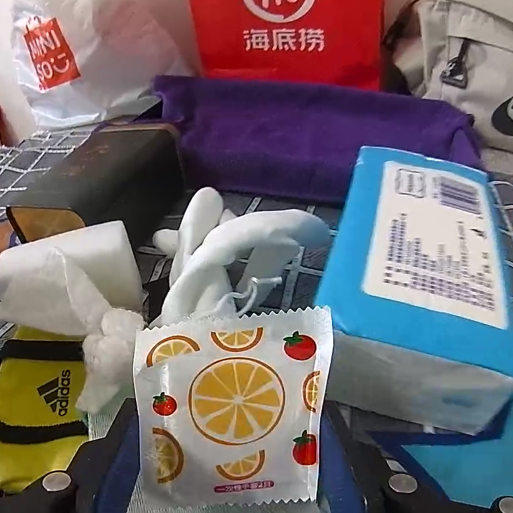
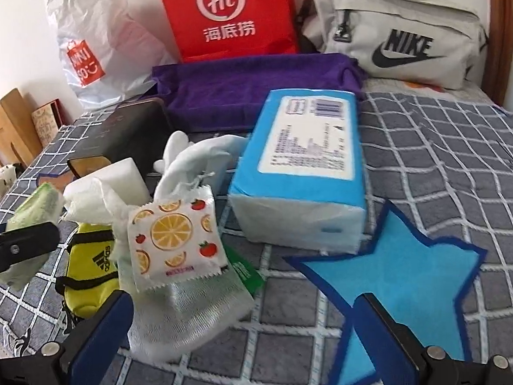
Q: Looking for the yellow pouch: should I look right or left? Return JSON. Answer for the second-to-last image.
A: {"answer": "left"}
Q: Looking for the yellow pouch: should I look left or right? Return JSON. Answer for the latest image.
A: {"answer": "left"}
